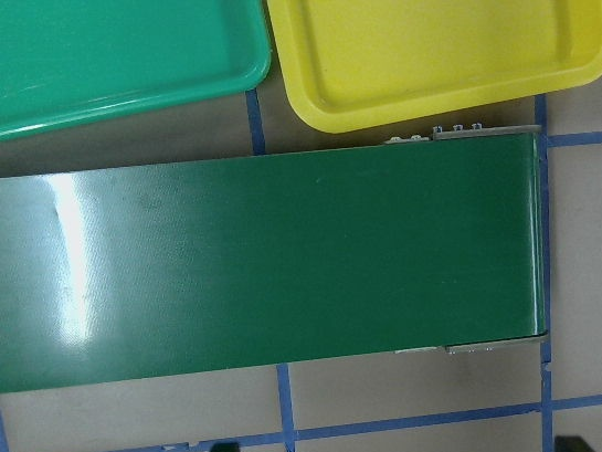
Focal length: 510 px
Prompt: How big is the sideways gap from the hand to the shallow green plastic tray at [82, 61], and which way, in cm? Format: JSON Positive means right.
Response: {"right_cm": -22.4}

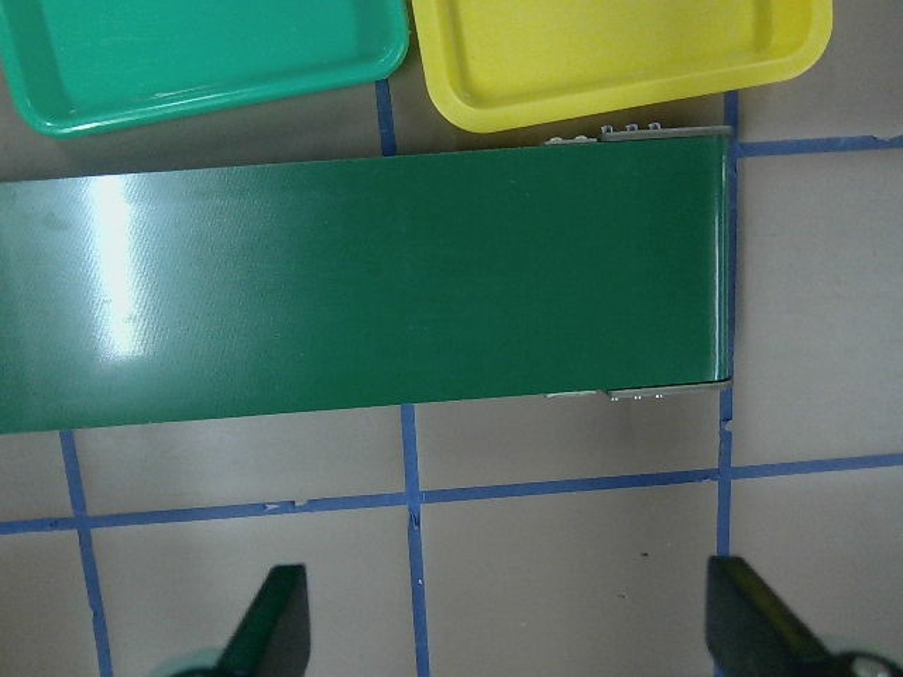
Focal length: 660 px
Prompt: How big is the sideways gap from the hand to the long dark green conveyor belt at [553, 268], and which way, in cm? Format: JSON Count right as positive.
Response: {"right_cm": 4.7}

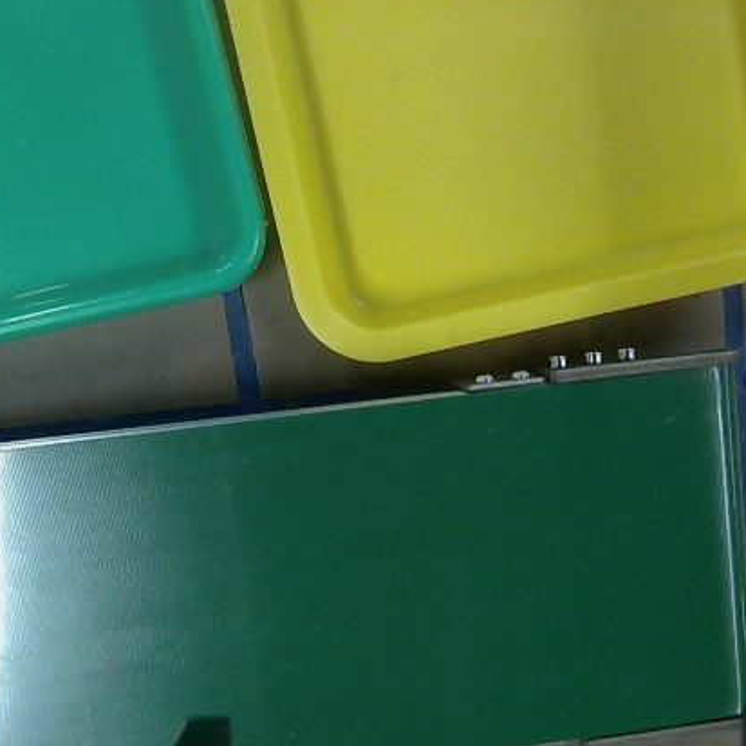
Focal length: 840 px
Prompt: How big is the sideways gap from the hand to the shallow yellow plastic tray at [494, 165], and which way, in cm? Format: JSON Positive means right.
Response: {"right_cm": 2.2}

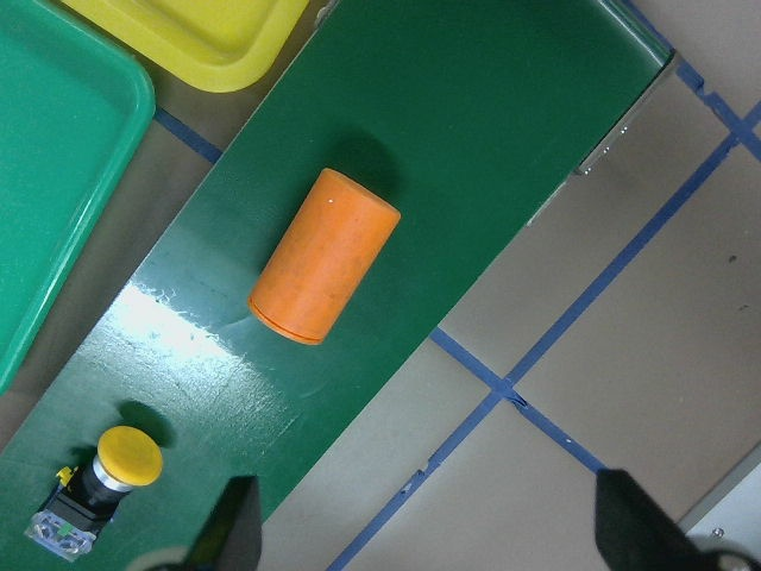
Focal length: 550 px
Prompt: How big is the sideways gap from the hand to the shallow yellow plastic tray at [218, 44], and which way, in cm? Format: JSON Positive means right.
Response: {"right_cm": -11.2}

